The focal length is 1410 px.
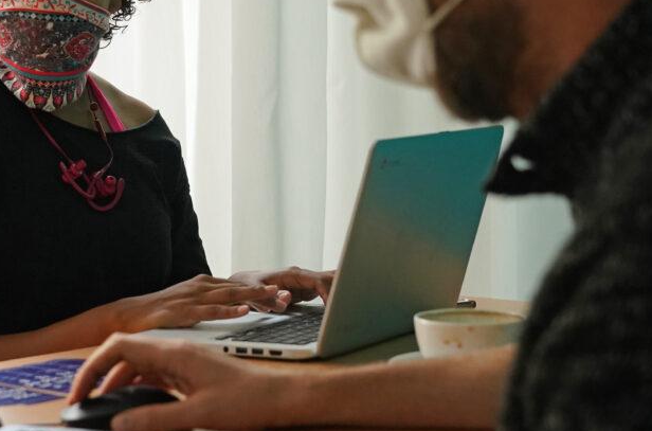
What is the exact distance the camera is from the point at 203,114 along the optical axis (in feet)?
8.69

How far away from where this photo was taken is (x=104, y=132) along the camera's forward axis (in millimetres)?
2117

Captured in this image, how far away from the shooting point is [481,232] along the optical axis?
245cm

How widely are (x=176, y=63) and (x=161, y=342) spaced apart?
1.44 m

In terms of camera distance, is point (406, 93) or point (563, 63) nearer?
point (563, 63)

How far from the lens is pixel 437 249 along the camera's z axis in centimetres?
181

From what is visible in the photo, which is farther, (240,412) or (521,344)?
(240,412)

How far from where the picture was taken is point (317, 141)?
2.59 meters

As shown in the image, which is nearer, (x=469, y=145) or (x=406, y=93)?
(x=469, y=145)

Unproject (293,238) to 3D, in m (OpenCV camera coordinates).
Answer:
(-0.06, 0.04, 2.62)

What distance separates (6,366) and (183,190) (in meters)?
0.66

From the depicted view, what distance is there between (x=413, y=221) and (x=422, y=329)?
0.20 meters

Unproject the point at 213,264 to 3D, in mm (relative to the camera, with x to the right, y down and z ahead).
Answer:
(-213, 92, 2671)

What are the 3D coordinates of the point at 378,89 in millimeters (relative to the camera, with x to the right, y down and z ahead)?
(93, -224, 2513)

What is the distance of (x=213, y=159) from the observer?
8.75ft

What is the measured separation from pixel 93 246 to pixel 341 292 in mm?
536

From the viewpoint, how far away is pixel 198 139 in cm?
266

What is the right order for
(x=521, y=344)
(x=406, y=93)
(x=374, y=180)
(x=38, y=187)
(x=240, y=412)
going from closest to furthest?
(x=521, y=344)
(x=240, y=412)
(x=374, y=180)
(x=38, y=187)
(x=406, y=93)

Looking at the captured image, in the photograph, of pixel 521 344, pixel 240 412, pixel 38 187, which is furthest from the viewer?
pixel 38 187

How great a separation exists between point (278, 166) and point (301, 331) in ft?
2.87

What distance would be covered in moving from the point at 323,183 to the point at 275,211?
0.34 feet

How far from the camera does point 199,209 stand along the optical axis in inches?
105

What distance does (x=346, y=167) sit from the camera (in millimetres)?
2535
